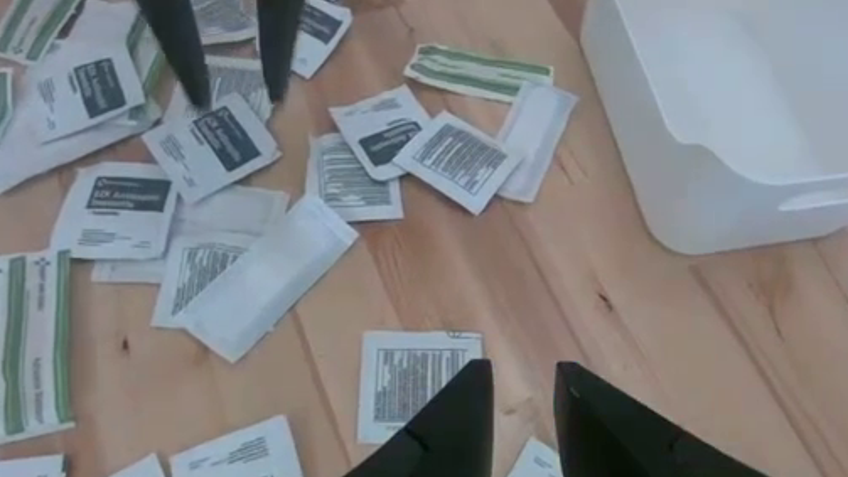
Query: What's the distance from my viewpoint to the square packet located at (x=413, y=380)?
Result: 25.1 centimetres
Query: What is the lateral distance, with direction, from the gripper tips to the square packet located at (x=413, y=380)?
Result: 4.3 centimetres left
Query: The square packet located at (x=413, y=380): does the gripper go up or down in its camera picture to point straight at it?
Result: down
